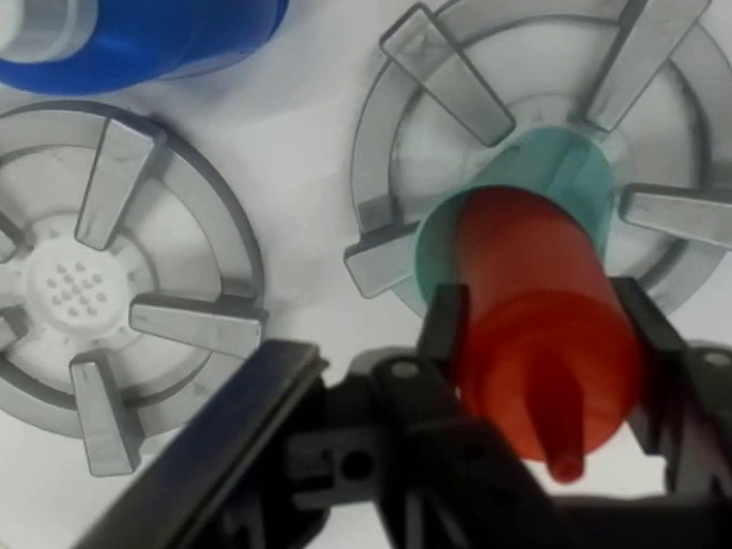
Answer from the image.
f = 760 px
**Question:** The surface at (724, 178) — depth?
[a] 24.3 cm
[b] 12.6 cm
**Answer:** a

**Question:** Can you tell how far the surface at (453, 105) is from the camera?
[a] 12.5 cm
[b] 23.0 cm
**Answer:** b

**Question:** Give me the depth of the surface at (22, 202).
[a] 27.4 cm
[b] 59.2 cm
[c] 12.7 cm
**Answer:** a

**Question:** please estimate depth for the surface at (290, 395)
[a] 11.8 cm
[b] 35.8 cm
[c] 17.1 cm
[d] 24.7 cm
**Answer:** a

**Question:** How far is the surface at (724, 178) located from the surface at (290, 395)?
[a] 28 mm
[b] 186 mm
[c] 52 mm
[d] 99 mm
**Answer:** b

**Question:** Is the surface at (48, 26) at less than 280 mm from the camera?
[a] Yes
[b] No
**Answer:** a

